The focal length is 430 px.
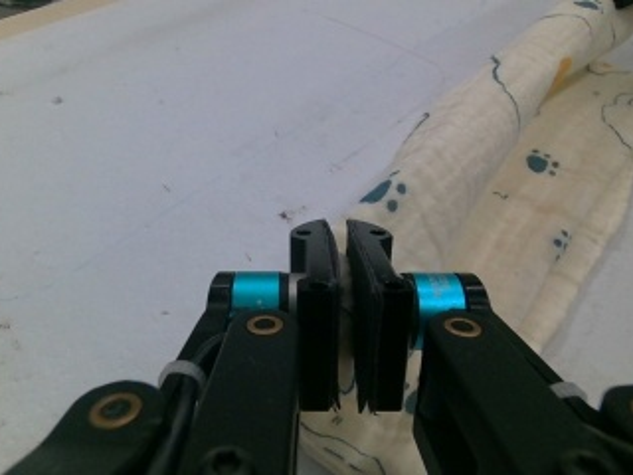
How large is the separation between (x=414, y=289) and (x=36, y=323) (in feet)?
0.45

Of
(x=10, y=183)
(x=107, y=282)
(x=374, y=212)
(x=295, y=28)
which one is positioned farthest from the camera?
(x=295, y=28)

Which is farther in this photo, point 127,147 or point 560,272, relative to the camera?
point 127,147

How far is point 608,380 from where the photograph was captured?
153 mm

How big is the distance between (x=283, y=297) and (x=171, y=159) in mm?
151

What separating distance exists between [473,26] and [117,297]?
31.7 cm

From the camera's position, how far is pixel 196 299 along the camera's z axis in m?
0.16

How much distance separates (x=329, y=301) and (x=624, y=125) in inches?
9.65

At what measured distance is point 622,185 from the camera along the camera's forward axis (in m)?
0.22

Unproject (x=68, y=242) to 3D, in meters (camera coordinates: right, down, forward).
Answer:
(-0.103, 0.002, 0.173)

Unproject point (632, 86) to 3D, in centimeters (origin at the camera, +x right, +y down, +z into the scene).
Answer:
(18.8, -9.0, 26.4)

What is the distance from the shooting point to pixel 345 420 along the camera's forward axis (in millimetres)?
100

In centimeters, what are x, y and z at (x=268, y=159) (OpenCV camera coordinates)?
(-2.5, -3.9, 21.4)

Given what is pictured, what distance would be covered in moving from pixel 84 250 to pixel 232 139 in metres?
0.09

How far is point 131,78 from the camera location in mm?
255

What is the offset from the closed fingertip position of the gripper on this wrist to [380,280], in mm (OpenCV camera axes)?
(8, 1, -32)

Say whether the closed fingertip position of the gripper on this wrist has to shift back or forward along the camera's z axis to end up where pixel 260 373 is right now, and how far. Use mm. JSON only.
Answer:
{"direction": "back", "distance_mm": 54}

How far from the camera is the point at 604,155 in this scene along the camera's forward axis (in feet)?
0.76

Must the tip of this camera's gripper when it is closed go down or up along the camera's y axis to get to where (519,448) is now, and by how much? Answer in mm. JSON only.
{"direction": "down", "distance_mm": 16}

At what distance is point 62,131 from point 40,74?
0.07 metres

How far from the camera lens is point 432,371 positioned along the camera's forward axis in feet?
0.23

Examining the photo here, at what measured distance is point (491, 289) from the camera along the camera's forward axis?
0.569 feet

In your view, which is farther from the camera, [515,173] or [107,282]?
[515,173]

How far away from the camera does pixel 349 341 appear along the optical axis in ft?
0.31

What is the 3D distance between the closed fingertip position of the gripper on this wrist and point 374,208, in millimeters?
27

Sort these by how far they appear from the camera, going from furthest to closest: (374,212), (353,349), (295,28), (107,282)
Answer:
(295,28)
(107,282)
(374,212)
(353,349)

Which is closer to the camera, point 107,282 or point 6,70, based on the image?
point 107,282
